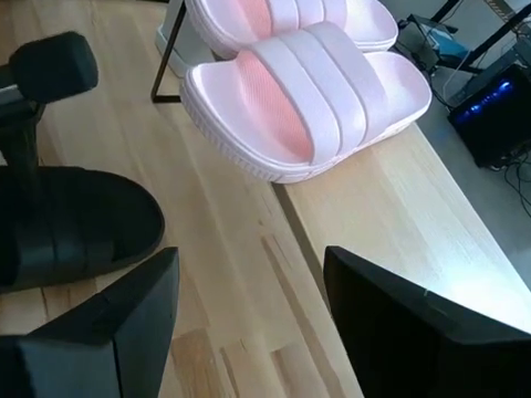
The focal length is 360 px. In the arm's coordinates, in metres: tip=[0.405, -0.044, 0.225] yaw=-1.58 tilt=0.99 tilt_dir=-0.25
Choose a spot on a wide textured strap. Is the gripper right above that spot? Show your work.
Wide textured strap: at (271, 50)
Where the gripper would land: (138, 370)
Error right in the picture ≈ 0.036 m
Error up in the picture ≈ 0.175 m
Picture right, in the arm's axes = (cos(yaw), sin(yaw)) = (cos(-1.58), sin(-1.58)) = (-0.009, -1.000)
Picture up, in the arm's axes = (-sin(yaw), cos(yaw)) = (1.000, -0.009)
Move = error right × picture right + error up × picture up = 0.036 × (-0.009, -1.000) + 0.175 × (1.000, -0.009) = (0.175, -0.038) m
Goal = tip + move = (0.405, -0.044) + (0.175, -0.038) = (0.580, -0.082) m
Length of the move = √(0.175² + (-0.038)²) = 0.179 m
Lined up (within 0.02 m)? 0.179 ≥ 0.02, so no
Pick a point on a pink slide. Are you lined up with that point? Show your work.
Pink slide: at (295, 104)
Where the gripper would land: (138, 370)
Error right in the picture ≈ 0.051 m
Error up in the picture ≈ 0.129 m
Picture right, in the arm's axes = (cos(yaw), sin(yaw)) = (cos(-1.58), sin(-1.58)) = (-0.009, -1.000)
Picture up, in the arm's axes = (-sin(yaw), cos(yaw)) = (1.000, -0.009)
Move = error right × picture right + error up × picture up = 0.051 × (-0.009, -1.000) + 0.129 × (1.000, -0.009) = (0.129, -0.052) m
Goal = tip + move = (0.405, -0.044) + (0.129, -0.052) = (0.534, -0.096) m
Length of the move = √(0.129² + (-0.052)²) = 0.139 m
Lined up (within 0.02 m)? 0.139 ≥ 0.02, so no
